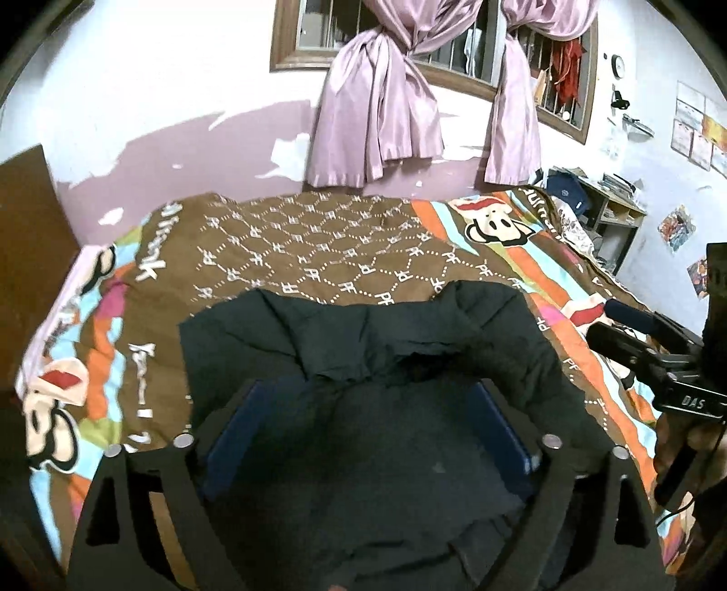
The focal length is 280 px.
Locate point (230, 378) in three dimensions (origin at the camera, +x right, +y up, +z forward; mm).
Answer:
(-151, -82, 278)

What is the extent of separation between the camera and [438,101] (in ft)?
2.683

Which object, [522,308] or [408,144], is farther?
[408,144]

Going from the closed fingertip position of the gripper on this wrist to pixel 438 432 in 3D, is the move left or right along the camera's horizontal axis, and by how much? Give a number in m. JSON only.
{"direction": "right", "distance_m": 0.073}

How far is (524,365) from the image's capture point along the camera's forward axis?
0.348 metres

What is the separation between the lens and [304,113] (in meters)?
0.729

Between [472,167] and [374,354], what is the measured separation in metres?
1.096

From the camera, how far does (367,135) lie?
75.8 cm

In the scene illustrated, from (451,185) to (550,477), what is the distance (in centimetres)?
122.4

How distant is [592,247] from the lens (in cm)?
92.3

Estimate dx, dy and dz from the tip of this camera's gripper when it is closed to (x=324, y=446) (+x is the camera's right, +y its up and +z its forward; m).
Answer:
(-0.039, -0.103, 0.113)

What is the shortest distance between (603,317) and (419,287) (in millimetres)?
588

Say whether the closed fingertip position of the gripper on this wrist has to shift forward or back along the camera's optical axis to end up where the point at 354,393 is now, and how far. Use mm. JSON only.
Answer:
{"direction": "forward", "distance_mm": 164}

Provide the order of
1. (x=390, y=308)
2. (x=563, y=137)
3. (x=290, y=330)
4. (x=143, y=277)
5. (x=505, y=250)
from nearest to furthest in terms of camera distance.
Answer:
(x=290, y=330) < (x=390, y=308) < (x=143, y=277) < (x=505, y=250) < (x=563, y=137)

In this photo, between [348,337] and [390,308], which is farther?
[390,308]

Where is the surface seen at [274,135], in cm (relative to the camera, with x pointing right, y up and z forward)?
(-29.3, 54.6, 74.6)

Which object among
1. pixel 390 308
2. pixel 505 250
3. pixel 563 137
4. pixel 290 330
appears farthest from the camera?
pixel 563 137

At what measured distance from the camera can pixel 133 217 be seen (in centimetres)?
70.0

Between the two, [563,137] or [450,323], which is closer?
[450,323]

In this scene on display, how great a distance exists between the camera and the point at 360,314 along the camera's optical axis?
35.9 centimetres

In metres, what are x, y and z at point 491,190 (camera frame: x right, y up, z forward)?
(0.606, 0.548, 1.157)

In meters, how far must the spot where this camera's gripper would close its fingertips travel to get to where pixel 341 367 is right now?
0.196

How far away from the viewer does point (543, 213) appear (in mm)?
946

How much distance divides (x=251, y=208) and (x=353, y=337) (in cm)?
57.6

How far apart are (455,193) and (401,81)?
1.865 feet

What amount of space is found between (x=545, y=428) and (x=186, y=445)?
0.377 m

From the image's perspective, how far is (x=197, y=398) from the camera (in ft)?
0.813
